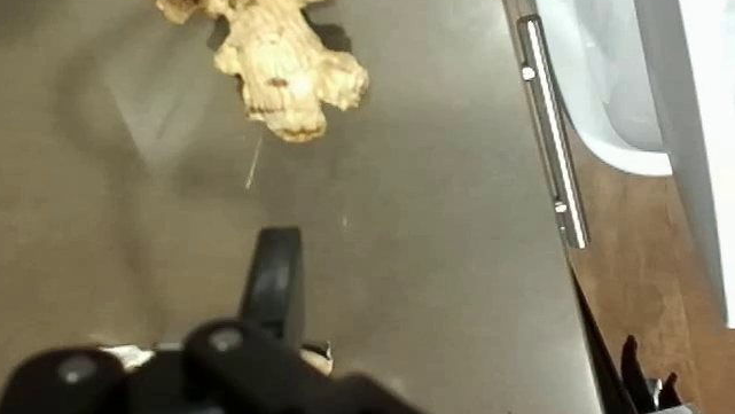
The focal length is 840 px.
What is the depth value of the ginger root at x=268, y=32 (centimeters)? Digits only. 24.4
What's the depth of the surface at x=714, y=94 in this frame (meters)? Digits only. 0.365
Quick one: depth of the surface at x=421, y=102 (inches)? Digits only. 10.8
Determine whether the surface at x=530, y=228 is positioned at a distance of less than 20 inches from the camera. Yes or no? yes
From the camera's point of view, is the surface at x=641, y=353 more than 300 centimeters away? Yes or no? no
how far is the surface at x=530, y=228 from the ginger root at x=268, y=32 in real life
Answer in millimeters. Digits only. 116
